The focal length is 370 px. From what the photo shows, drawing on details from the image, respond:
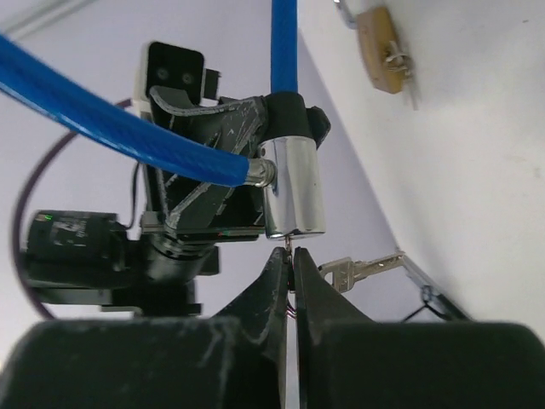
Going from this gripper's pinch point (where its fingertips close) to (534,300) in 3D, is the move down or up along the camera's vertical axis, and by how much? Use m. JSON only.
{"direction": "down", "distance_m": 0.055}

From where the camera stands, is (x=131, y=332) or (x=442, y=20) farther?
(x=442, y=20)

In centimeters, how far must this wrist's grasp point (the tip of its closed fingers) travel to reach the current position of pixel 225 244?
66.8

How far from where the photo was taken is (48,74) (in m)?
0.095

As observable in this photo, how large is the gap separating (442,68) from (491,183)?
0.281 ft

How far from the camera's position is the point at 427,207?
410 millimetres

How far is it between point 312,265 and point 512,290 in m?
0.264

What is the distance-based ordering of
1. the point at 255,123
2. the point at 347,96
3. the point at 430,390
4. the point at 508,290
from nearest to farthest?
the point at 430,390
the point at 255,123
the point at 508,290
the point at 347,96

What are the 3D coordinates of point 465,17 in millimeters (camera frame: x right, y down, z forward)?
(103, -100, 187)

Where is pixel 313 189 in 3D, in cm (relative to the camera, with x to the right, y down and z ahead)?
(1.6, -0.6, 14.5)

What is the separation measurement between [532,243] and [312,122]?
0.173m

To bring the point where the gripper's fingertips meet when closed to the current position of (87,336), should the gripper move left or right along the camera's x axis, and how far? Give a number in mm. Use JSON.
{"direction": "left", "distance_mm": 24}

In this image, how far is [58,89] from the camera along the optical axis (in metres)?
0.096

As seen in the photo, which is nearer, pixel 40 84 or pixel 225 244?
pixel 40 84

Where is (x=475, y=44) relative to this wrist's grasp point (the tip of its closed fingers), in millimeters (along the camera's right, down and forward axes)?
(102, -104, 40)

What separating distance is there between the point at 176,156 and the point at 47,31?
81.6cm

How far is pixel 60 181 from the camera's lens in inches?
30.65

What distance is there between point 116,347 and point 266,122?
0.126 meters

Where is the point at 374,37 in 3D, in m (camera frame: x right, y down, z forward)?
(0.080, -0.133, 0.283)

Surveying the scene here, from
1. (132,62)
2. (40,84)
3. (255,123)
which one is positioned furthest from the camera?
(132,62)

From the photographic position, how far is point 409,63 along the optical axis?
0.921 feet

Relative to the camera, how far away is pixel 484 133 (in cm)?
22.2

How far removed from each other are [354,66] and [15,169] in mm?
714

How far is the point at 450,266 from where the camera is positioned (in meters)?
0.440

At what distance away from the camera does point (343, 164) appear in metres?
0.788

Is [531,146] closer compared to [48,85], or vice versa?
[48,85]

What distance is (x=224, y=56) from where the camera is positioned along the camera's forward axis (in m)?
0.753
